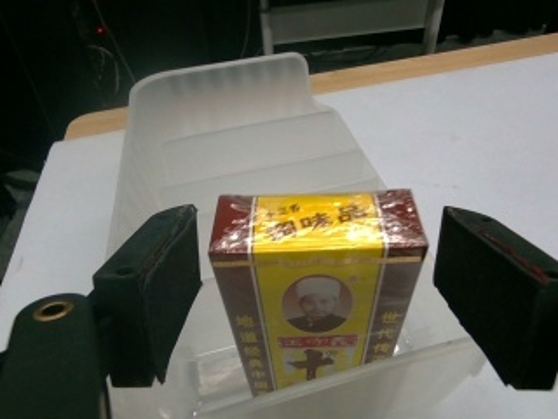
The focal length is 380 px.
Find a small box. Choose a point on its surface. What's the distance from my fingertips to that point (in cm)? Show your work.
Where the fingertips would meet: at (316, 231), depth: about 11.2 cm
Small box: at (316, 255), depth: about 10.3 cm
Forward = object depth - fingertip depth = 10.3 - 11.2 = -0.9 cm
Right of the fingertips: about -0.1 cm
Down from the fingertips: about 0.6 cm
Total distance = sqrt(forward^2 + right^2 + down^2) = sqrt((-0.9)^2 + (-0.1)^2 + 0.6^2) = 1.1 cm
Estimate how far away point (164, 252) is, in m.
0.076
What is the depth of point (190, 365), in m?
0.200
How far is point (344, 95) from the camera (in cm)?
41.0
